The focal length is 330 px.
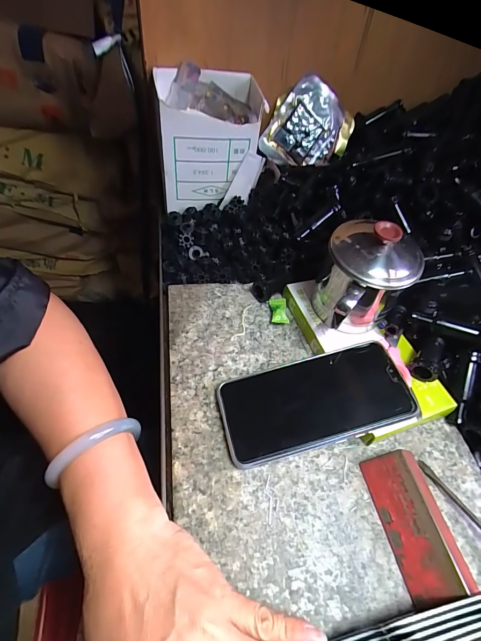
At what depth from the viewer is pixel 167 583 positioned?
0.189 metres

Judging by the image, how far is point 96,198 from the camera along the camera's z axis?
36.42 inches

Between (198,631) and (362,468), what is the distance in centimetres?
16.1

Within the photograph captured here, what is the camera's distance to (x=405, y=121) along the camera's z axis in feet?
1.474

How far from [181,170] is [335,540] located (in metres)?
0.411

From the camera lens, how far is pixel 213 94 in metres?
0.405

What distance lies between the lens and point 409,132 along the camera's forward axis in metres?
0.423

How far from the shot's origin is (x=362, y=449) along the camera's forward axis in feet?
0.923

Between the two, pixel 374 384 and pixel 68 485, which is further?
pixel 374 384

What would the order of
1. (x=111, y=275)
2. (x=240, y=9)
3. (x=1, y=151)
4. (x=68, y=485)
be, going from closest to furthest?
(x=68, y=485)
(x=240, y=9)
(x=1, y=151)
(x=111, y=275)

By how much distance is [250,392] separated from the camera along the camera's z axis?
28.8 centimetres

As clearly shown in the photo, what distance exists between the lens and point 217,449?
267mm

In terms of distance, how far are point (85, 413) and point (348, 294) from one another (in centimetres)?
22.5

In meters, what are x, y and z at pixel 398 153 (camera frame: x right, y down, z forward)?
(0.193, -0.204, 0.402)

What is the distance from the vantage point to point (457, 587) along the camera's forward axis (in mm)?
211

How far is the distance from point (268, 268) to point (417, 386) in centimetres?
20.3

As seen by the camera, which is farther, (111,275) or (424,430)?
(111,275)

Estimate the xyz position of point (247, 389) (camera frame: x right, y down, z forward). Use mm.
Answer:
(6, 61, 289)

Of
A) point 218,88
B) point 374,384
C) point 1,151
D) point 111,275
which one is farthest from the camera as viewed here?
point 111,275

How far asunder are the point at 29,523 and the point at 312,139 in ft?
1.863

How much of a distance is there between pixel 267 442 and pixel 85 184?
953mm

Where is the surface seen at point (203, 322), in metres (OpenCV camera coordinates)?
(-0.039, 0.002, 0.345)

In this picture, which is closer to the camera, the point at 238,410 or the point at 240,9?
the point at 238,410
